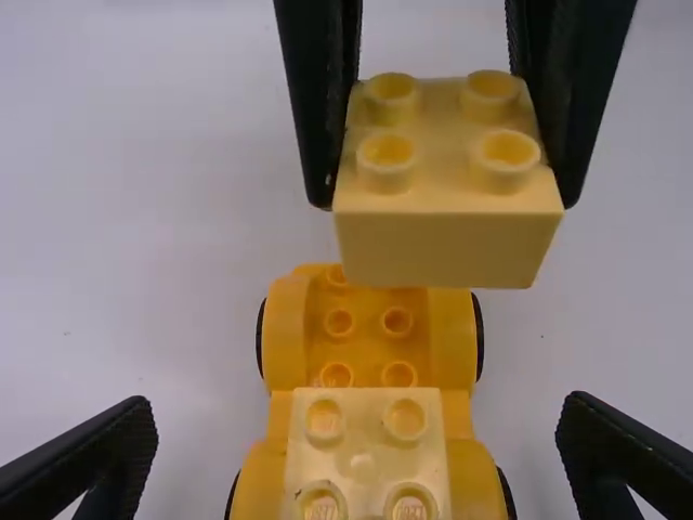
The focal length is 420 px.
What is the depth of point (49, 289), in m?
0.161
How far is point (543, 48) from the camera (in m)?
0.074
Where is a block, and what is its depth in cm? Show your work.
Position in the image: (446, 200)
Edge pixels: (337, 179), (553, 179)
Size in pixels = 553 - 337 = 216 px
Actual size ≈ 3.1 cm
Distance = focal length · actual size / size in pixels = 420 · 3.1 / 216 = 6.0 cm
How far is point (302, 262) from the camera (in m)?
0.162
